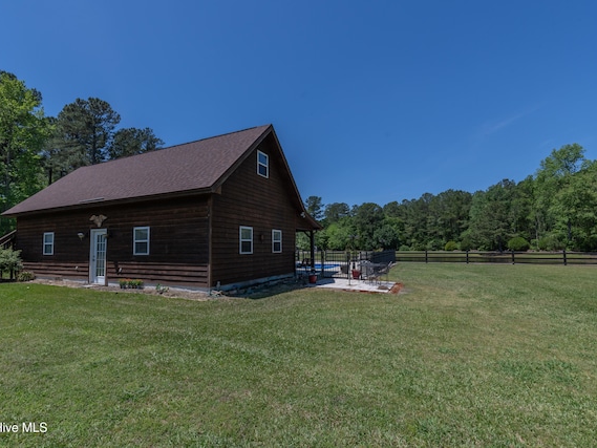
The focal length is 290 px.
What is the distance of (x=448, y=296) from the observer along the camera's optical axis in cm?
896

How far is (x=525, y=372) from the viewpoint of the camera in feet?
12.2

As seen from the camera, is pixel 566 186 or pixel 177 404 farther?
pixel 566 186

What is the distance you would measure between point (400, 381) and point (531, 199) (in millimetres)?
63138

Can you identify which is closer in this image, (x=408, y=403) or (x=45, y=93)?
(x=408, y=403)

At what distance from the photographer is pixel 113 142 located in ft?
110

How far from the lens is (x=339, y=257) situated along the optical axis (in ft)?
94.7

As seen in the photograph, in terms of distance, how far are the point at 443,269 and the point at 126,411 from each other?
61.3 feet

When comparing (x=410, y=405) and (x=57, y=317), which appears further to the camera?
(x=57, y=317)

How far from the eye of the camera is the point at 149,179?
1078 centimetres

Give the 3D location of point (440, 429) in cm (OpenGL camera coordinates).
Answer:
(119, -174, -254)

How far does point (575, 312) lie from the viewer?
22.8ft

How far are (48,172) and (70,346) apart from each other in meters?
36.5

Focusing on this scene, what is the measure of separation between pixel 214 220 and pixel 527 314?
27.4 ft

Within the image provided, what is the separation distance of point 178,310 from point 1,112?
2683 cm

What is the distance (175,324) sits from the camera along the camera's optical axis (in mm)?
5665

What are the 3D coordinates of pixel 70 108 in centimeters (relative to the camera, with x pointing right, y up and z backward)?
(-2473, 1250, -3085)

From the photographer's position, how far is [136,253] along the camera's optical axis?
1011 cm

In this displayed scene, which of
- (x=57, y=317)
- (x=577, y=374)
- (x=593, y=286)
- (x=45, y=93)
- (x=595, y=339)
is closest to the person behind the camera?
(x=577, y=374)

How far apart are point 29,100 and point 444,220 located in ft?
204

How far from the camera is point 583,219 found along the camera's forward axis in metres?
34.5

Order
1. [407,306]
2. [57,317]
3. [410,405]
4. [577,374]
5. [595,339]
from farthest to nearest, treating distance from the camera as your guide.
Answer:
1. [407,306]
2. [57,317]
3. [595,339]
4. [577,374]
5. [410,405]

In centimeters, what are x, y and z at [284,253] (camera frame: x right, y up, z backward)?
(-66, -135, -1348)
